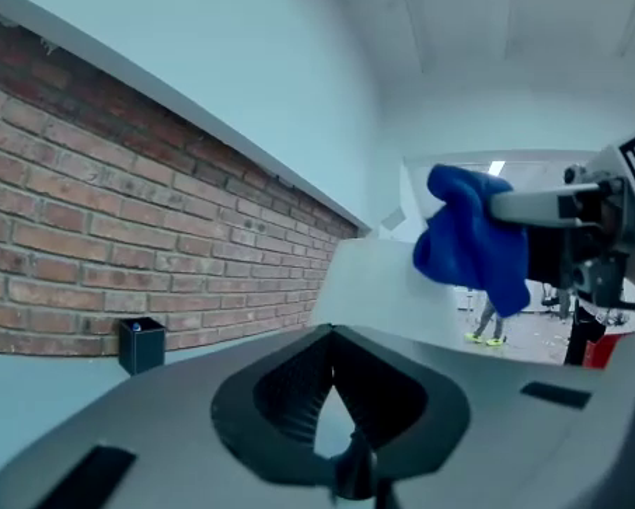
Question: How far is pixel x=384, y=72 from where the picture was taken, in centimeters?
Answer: approx. 169.3 cm

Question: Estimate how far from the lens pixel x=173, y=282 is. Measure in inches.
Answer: approx. 22.6 in

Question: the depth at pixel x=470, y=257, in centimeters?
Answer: approx. 15.4 cm

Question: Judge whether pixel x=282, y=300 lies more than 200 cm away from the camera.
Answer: no

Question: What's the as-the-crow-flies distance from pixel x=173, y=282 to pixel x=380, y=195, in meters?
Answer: approx. 1.592 m

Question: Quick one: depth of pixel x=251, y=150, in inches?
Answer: approx. 25.4 in

